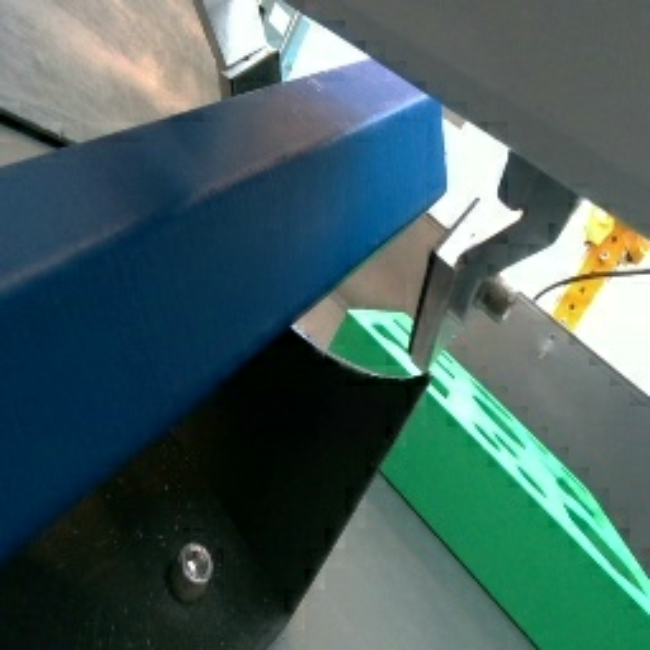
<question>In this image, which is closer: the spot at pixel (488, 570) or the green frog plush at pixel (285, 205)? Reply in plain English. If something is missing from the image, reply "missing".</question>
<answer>missing</answer>
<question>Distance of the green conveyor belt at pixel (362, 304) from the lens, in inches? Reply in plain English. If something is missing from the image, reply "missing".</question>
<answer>missing</answer>
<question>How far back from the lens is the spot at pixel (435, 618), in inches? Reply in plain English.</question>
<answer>Estimated at 7.0 inches.</answer>
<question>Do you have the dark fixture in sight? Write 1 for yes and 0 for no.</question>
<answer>1</answer>
